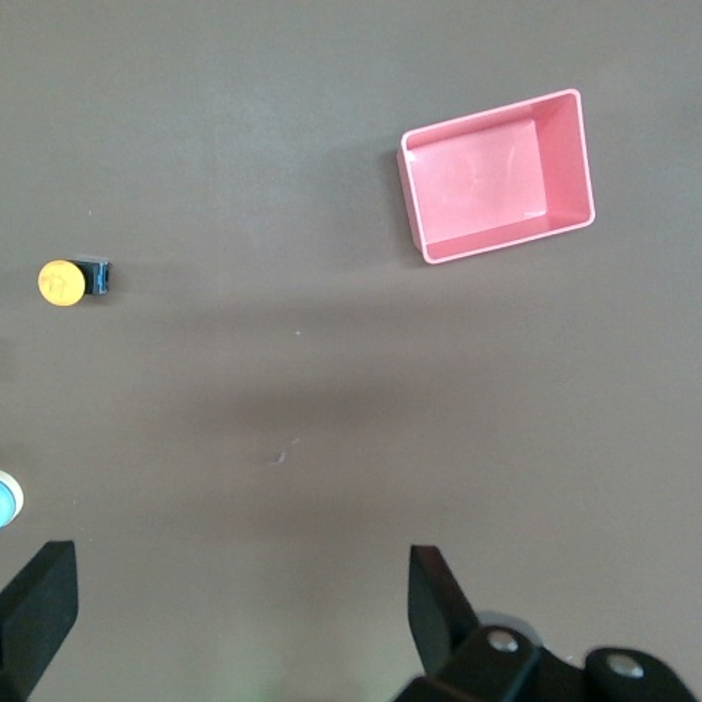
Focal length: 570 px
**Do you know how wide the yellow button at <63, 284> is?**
4.0 cm

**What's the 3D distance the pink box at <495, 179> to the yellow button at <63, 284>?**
40.0 cm

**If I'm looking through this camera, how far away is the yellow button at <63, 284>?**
47.7 cm

